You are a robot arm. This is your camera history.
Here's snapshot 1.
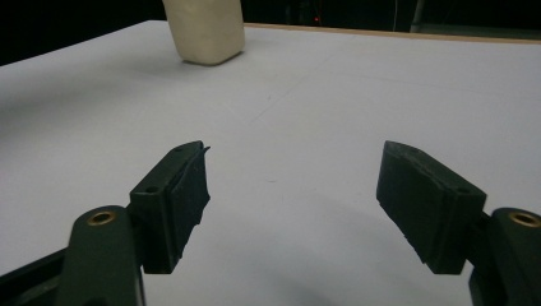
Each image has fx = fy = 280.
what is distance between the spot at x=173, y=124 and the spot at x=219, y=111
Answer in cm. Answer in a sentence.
The spot at x=173, y=124 and the spot at x=219, y=111 are 4.6 cm apart.

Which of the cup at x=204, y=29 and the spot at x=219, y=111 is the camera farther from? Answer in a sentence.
Seen from the camera, of the cup at x=204, y=29 and the spot at x=219, y=111 the further one is the cup at x=204, y=29.

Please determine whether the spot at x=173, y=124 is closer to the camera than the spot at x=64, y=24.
yes

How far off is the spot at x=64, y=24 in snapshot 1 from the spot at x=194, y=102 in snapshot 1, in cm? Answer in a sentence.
The direct distance between the spot at x=194, y=102 in snapshot 1 and the spot at x=64, y=24 in snapshot 1 works out to 69.7 cm.

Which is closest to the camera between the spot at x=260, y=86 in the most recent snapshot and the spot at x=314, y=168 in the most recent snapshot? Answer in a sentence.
Measured from the camera, the closer of the spot at x=260, y=86 in the most recent snapshot and the spot at x=314, y=168 in the most recent snapshot is the spot at x=314, y=168 in the most recent snapshot.

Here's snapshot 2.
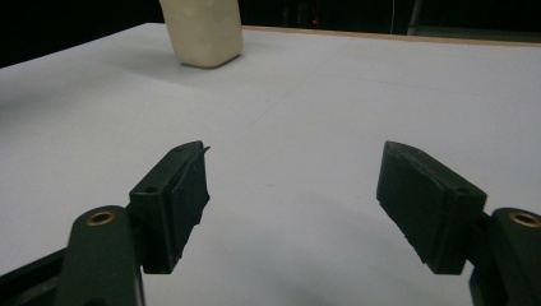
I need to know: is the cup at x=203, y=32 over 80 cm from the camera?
no

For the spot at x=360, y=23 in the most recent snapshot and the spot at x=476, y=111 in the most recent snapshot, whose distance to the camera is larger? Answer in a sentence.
Of the pair the spot at x=360, y=23 in the most recent snapshot and the spot at x=476, y=111 in the most recent snapshot, the one farther out is the spot at x=360, y=23 in the most recent snapshot.

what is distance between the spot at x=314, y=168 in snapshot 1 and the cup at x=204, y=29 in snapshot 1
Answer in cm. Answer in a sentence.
The real-world distance between the spot at x=314, y=168 in snapshot 1 and the cup at x=204, y=29 in snapshot 1 is approximately 24.3 cm.

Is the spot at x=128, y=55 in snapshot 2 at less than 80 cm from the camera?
yes

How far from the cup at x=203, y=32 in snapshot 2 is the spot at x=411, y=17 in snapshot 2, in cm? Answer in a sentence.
The spot at x=411, y=17 in snapshot 2 and the cup at x=203, y=32 in snapshot 2 are 142.8 cm apart.

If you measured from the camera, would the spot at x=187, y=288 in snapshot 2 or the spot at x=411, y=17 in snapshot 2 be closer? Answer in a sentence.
Between the spot at x=411, y=17 in snapshot 2 and the spot at x=187, y=288 in snapshot 2, the nearer to the camera turns out to be the spot at x=187, y=288 in snapshot 2.

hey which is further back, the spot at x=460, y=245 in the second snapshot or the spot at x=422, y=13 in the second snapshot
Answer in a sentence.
Between the spot at x=460, y=245 in the second snapshot and the spot at x=422, y=13 in the second snapshot, the more distant from the lens is the spot at x=422, y=13 in the second snapshot.

